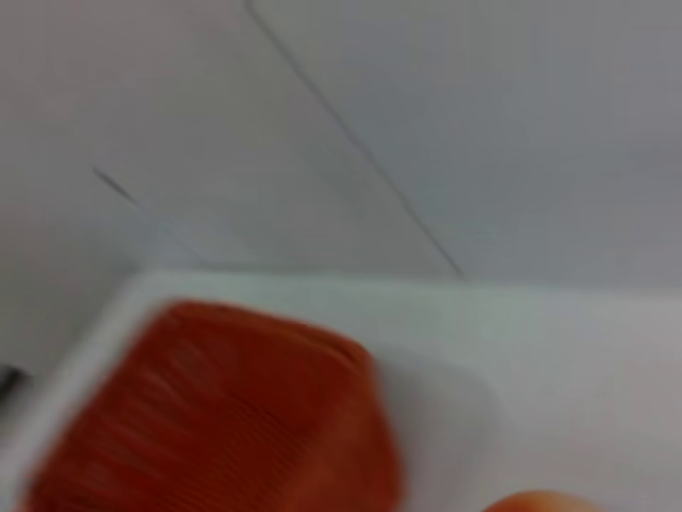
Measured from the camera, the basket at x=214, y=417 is 22 in away.
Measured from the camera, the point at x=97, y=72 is 19 in away.
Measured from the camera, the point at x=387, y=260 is 21 in away.
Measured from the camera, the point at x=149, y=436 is 21 in away.
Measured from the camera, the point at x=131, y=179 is 25 in away.
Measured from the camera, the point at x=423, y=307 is 21 in away.
